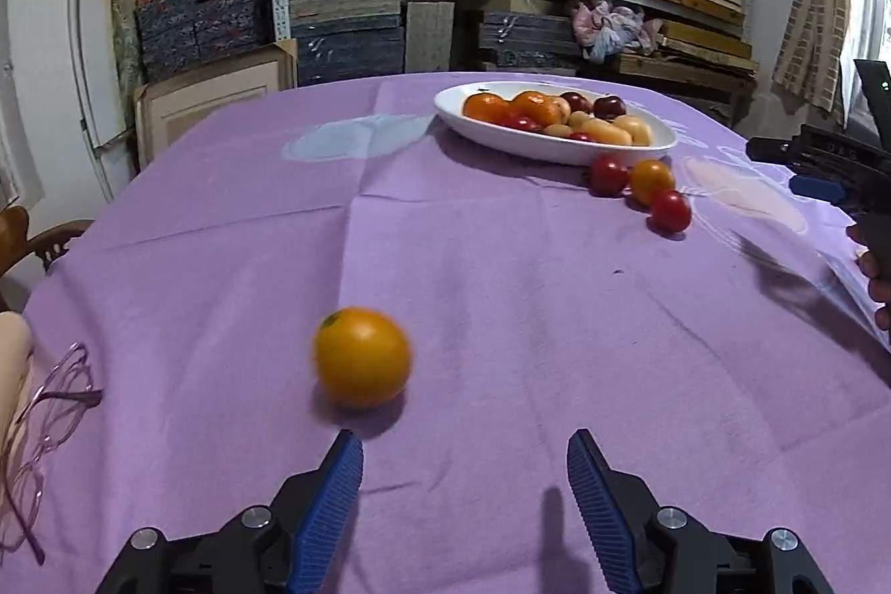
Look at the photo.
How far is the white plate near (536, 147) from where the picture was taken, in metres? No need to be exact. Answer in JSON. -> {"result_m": 0.29}
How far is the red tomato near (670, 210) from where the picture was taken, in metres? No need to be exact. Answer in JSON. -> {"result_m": 0.24}
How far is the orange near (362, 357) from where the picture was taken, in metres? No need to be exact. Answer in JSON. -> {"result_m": 0.13}
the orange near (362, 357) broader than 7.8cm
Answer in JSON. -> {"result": false}
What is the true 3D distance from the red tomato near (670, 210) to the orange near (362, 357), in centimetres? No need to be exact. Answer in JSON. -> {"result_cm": 22}
